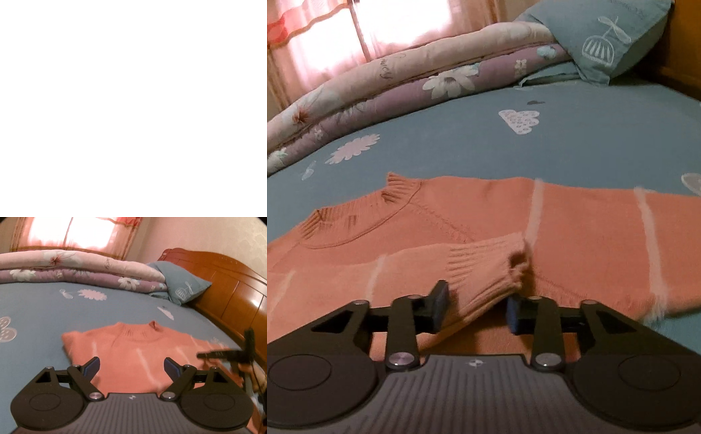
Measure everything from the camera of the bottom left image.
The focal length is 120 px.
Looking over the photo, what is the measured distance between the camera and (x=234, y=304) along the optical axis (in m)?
0.708

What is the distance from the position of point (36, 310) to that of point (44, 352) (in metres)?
0.198

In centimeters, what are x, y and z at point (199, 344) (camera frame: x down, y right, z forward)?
(6.0, 26.8, 44.0)

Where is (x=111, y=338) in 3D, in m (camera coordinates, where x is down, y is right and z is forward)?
(0.022, -0.053, 0.316)

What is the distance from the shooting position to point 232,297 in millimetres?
733

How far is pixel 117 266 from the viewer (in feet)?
2.418

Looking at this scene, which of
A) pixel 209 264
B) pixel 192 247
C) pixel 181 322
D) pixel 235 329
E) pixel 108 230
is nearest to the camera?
pixel 181 322

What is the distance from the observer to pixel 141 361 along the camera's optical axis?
0.892 feet

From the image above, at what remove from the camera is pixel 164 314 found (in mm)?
623

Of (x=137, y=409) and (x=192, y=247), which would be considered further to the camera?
(x=192, y=247)

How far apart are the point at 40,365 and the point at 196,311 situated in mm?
1140

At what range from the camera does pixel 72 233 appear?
1.373 meters

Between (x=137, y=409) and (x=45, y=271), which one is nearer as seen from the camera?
(x=137, y=409)

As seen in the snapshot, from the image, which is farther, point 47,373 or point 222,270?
point 222,270

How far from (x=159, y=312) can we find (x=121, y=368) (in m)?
0.455

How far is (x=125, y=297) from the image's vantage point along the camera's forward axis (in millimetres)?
680

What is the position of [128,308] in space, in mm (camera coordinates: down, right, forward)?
(-92, -16, 546)

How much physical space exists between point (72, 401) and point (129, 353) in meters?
0.232

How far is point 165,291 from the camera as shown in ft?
3.267

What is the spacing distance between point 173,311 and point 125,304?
0.322 meters

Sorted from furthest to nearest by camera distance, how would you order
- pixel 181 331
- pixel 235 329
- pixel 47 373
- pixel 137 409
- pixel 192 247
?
pixel 192 247, pixel 235 329, pixel 181 331, pixel 47 373, pixel 137 409

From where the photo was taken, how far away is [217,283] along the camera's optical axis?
33.48 inches

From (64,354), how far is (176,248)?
5.641ft
